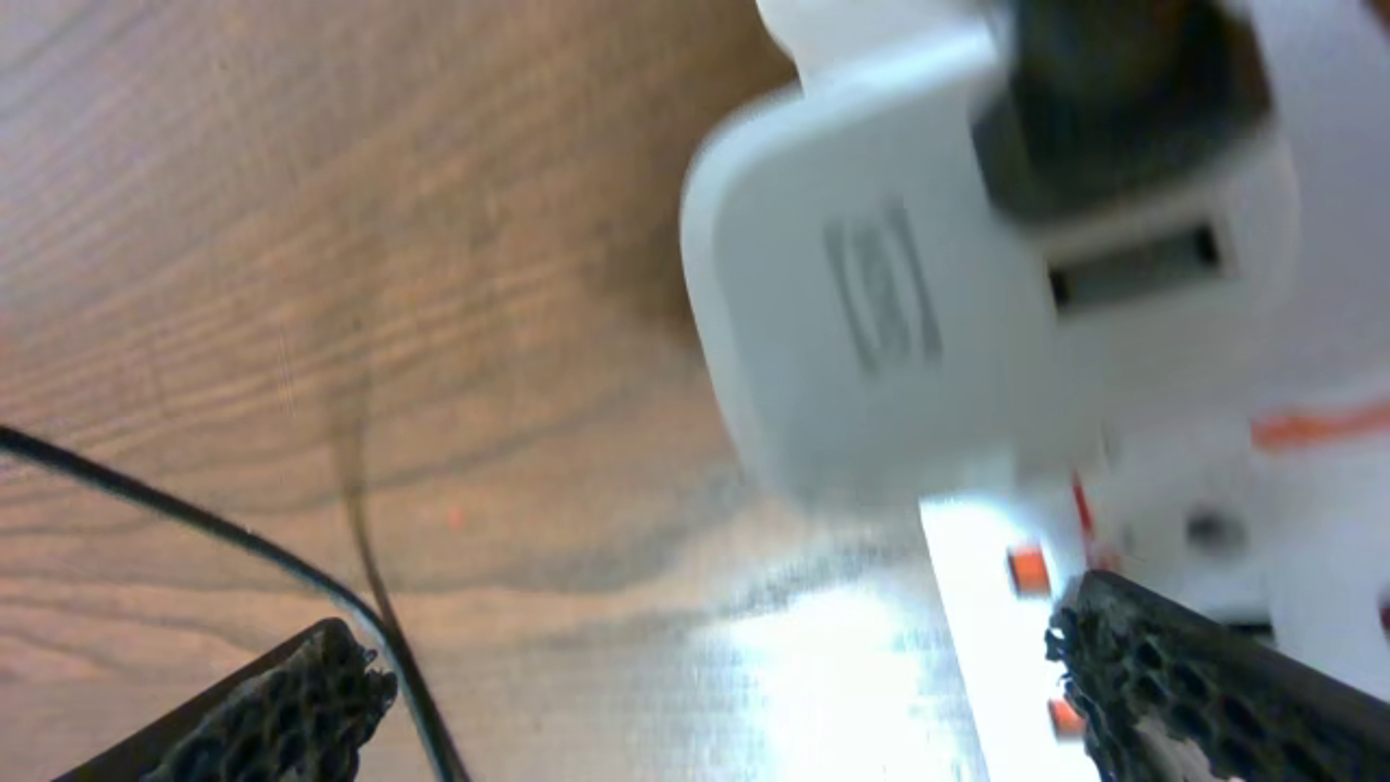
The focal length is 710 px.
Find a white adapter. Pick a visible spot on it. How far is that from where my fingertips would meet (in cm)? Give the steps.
Where the fingertips would meet: at (687, 646), depth: about 9.5 cm
White adapter: at (939, 337), depth: about 7.0 cm
Forward = object depth - fingertip depth = 7.0 - 9.5 = -2.5 cm
Right of the fingertips: about 2.5 cm
Down from the fingertips: about -4.0 cm
Distance = sqrt(forward^2 + right^2 + down^2) = sqrt((-2.5)^2 + 2.5^2 + (-4.0)^2) = 5.3 cm
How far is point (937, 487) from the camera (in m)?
0.074
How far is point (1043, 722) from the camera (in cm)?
10.4
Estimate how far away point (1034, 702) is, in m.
0.105
